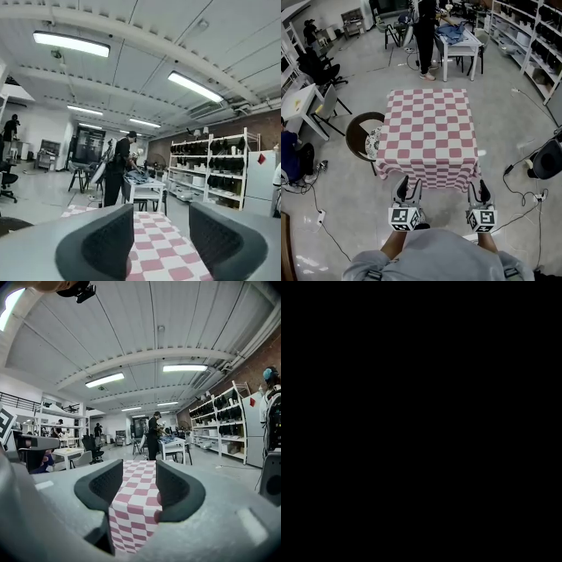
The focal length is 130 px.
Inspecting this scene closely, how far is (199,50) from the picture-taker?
5.509ft

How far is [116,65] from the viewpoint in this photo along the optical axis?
97.58 inches

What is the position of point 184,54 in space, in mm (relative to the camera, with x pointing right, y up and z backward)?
(632, 1307, -1717)

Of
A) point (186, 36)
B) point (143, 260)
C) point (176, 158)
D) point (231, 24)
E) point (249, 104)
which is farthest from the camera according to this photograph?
point (176, 158)

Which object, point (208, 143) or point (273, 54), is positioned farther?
point (208, 143)

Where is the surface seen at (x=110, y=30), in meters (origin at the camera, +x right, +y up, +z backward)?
(-0.444, 1.428, -1.447)

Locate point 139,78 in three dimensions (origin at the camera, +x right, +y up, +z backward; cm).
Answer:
(-5.6, 138.5, -282.1)

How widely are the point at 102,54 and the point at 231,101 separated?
9.973 feet

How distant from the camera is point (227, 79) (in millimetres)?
1980

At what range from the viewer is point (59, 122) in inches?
184.82

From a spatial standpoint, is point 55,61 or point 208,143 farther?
point 208,143

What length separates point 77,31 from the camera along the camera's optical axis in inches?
65.91

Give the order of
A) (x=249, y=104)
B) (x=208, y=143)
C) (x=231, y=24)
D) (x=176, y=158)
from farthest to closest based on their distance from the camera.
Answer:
(x=176, y=158), (x=208, y=143), (x=249, y=104), (x=231, y=24)

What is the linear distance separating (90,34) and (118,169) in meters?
2.241

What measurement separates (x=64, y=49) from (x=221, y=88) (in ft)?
10.847

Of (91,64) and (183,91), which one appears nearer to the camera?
(91,64)

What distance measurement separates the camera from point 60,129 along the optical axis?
4.695 m

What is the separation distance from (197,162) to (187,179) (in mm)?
630

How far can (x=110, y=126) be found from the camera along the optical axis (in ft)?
16.352

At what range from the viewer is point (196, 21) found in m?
1.221

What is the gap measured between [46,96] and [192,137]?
5.476m

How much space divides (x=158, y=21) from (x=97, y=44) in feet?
2.824

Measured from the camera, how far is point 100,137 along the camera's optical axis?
5.012 m
